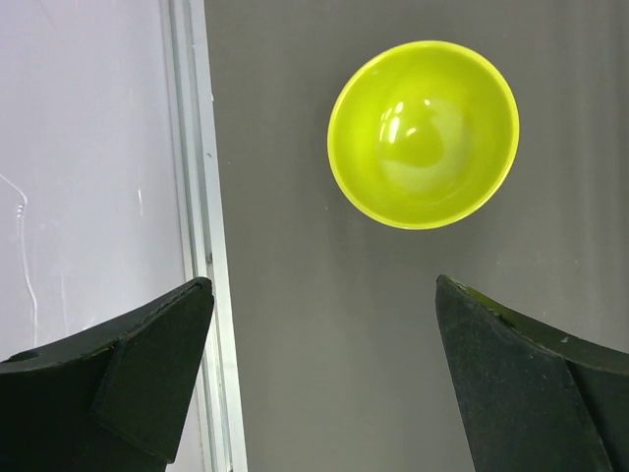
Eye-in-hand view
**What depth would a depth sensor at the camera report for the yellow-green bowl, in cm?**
25.9 cm

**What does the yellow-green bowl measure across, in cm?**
11.1 cm

